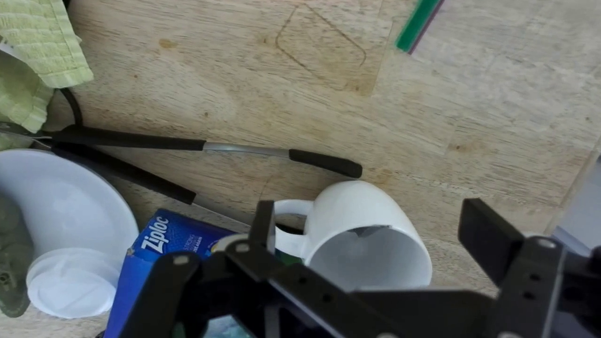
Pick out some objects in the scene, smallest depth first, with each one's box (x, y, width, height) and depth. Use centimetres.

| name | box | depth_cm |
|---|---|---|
| green cloth | [0, 0, 93, 150] | 24.6 |
| green plastic strip | [396, 0, 47, 54] | 28.9 |
| black handled tongs | [0, 122, 362, 102] | 30.0 |
| blue Ziploc box | [104, 209, 146, 129] | 31.6 |
| white plastic lid | [26, 248, 94, 71] | 32.0 |
| white bowl | [0, 149, 139, 113] | 32.9 |
| white mug | [274, 181, 158, 111] | 33.6 |

